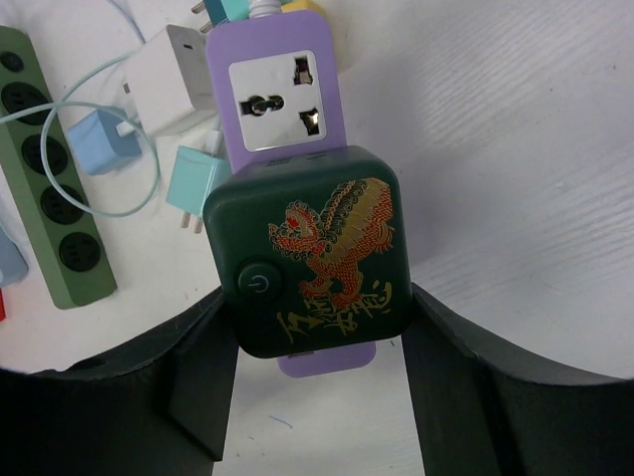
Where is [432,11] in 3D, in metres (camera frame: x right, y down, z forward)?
(0.061, -0.119, 0.205)

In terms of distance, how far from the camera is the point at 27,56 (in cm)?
35.1

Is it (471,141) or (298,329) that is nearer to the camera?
(298,329)

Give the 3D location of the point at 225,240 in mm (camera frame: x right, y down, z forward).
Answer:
(-26, 1, 111)

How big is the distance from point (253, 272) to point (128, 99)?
0.27 metres

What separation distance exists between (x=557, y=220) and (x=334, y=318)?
0.491 feet

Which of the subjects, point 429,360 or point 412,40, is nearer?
point 429,360

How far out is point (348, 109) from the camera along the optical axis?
239 mm

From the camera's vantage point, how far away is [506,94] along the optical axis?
0.20 meters

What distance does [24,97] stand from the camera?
13.44 inches

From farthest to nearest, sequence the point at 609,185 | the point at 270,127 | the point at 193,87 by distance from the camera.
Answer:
the point at 193,87 > the point at 609,185 > the point at 270,127

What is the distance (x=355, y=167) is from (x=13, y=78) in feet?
1.22

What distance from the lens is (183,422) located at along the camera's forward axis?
0.09 meters

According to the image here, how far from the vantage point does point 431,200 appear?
0.753 ft

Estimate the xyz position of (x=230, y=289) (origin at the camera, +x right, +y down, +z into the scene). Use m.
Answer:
(-0.025, 0.015, 0.116)

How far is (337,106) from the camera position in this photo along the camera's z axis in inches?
5.86

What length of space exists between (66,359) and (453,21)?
0.52 meters

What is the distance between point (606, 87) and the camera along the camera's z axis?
18.0 centimetres

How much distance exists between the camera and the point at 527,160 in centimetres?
20.2

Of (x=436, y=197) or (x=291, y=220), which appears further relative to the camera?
(x=436, y=197)

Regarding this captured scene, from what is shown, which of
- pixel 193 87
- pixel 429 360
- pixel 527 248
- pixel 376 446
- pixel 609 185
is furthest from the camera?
pixel 376 446

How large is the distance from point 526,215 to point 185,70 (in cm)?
22.2

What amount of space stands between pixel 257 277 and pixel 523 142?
6.42 inches
